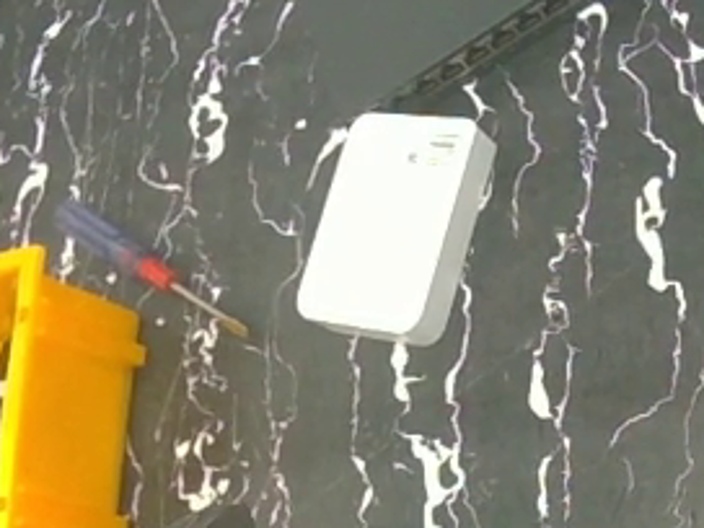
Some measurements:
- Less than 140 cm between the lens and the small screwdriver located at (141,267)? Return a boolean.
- True
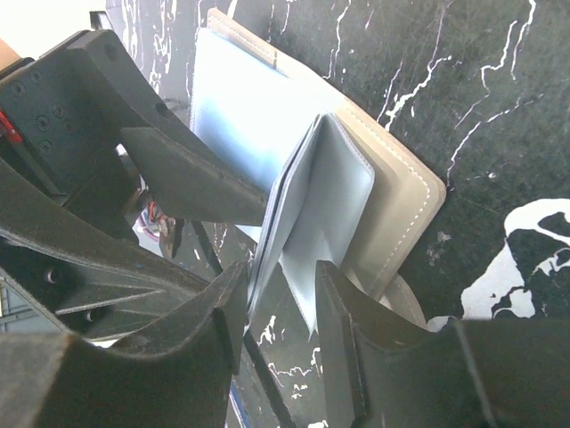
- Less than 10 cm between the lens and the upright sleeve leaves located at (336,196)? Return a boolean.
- False
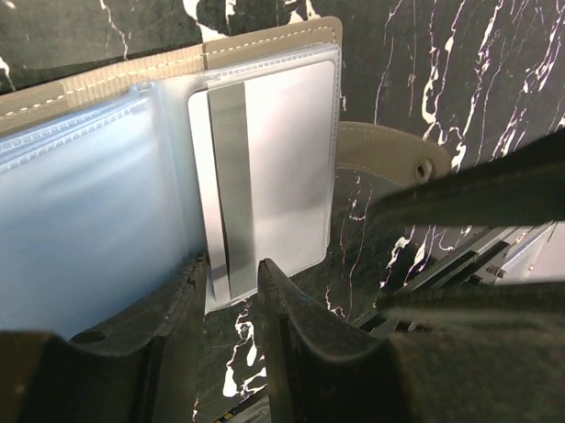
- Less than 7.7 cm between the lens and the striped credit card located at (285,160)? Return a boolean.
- False
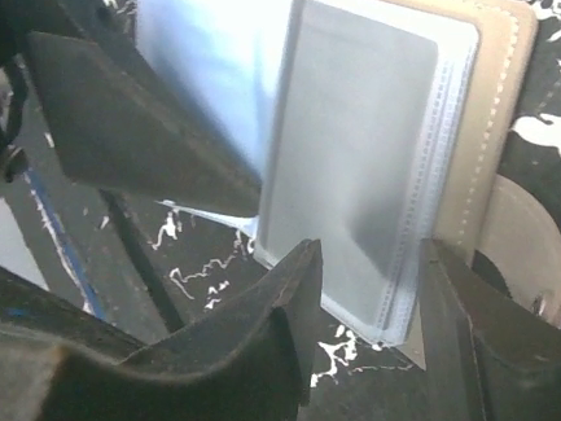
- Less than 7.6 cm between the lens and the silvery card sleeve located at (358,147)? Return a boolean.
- False
